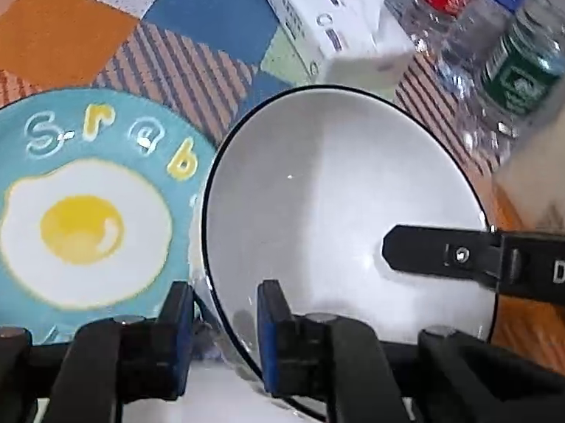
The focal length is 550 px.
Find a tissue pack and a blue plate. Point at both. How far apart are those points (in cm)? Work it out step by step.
Tissue pack: pixel (335, 12), depth ≈ 46.4 cm
Blue plate: pixel (70, 218), depth ≈ 34.9 cm
Difference across the image ≈ 26.1 cm
Depth difference = 46.4 - 34.9 = 11.5 cm
Total distance = √(difference across the image² + depth difference²) = √(26.1² + 11.5²) = 28.5 cm
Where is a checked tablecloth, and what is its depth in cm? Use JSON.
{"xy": [85, 19], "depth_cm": 49.5}
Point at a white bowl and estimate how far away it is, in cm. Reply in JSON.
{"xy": [335, 196], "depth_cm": 19.6}
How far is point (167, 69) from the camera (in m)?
0.47
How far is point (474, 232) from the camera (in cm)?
16.9
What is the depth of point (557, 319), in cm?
37.8
